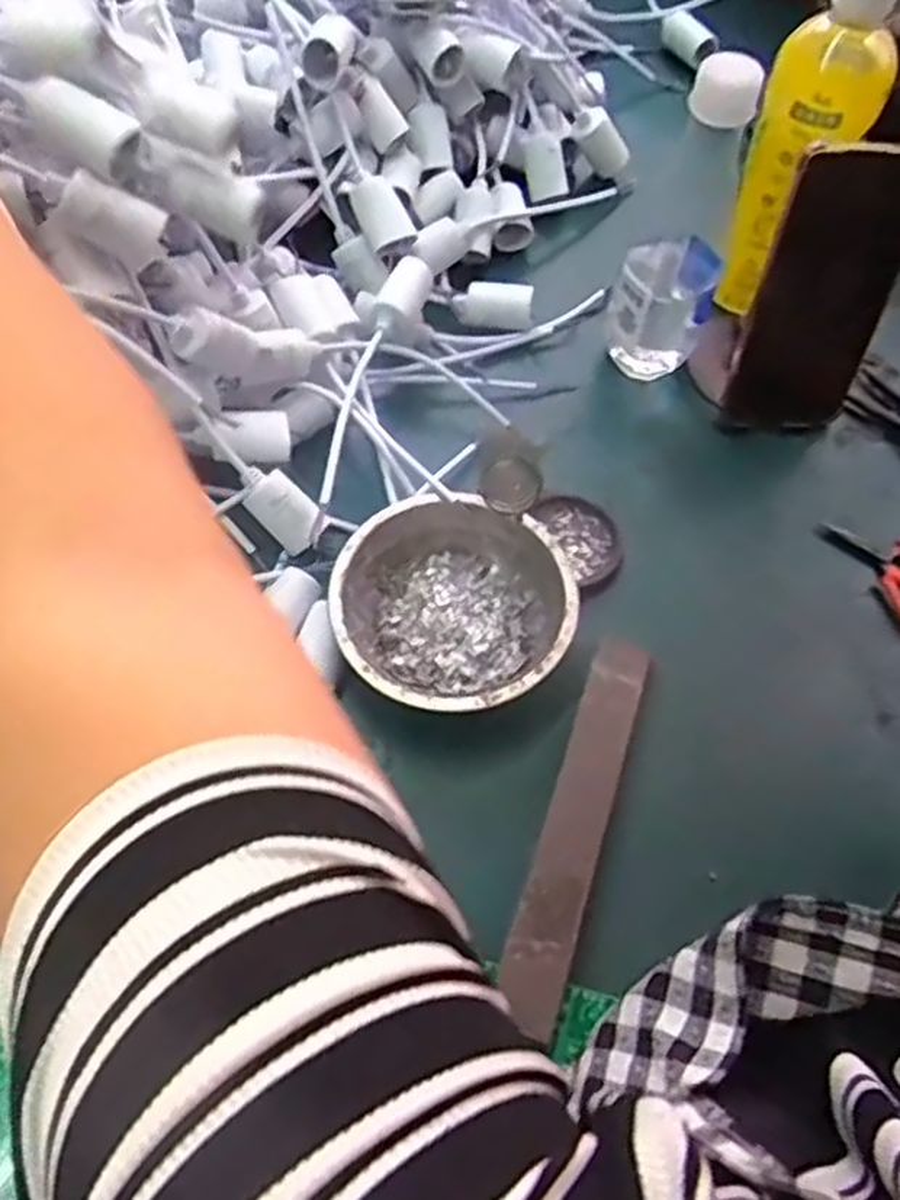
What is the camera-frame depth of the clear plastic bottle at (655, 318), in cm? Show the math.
Edges: (693, 236), (633, 380)
Physical size parallel to the image plane ~ 10.1 cm
Apparent size = sqrt((693 - 633)**2 + (380 - 236)**2) = 156 px
Focal length ~ 880 px
Depth = focal length * physical size / apparent size = 880 * 10.1 / 156 = 57.0 cm
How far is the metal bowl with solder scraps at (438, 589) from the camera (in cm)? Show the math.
Edges: (326, 602), (580, 602)
Physical size parallel to the image plane ~ 13.8 cm
Apparent size = 580 - 326 = 254 px
Depth = focal length * physical size / apparent size = 880 * 13.8 / 254 = 47.8 cm
